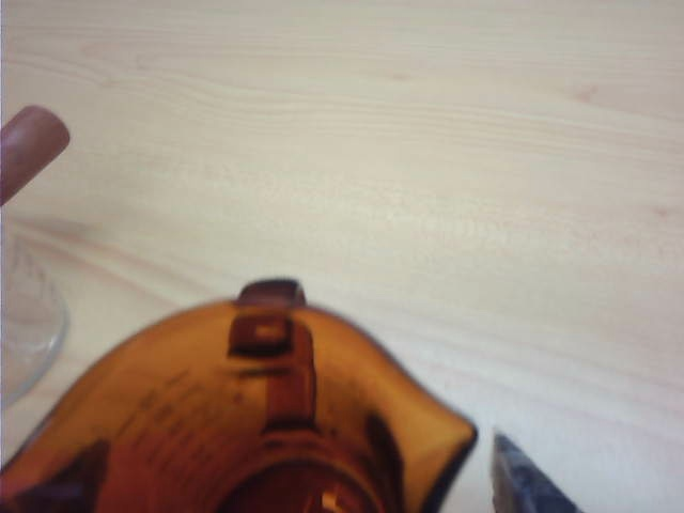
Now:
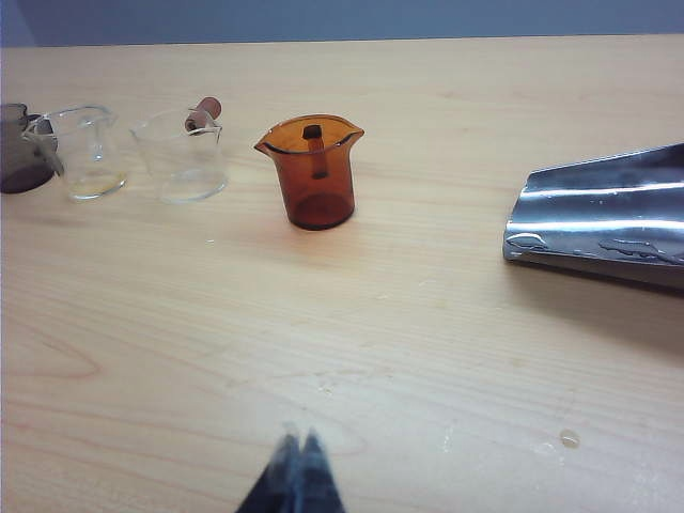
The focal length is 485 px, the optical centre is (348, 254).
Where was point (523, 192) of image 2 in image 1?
out of view
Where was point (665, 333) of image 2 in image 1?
out of view
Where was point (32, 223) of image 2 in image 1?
out of view
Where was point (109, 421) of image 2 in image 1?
out of view
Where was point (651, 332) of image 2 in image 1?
out of view
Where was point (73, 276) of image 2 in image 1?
out of view
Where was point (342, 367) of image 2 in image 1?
out of view
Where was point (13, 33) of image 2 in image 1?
out of view
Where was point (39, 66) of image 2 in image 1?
out of view
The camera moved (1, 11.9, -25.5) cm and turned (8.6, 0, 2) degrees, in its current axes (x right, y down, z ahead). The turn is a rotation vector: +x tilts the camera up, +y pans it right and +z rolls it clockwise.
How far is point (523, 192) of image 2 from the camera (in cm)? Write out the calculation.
In image 1: out of view, so can't triangulate
Estimated depth ≈ 31.3 cm
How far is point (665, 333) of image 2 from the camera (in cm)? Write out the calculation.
In image 1: out of view, so can't triangulate
Estimated depth ≈ 23.6 cm
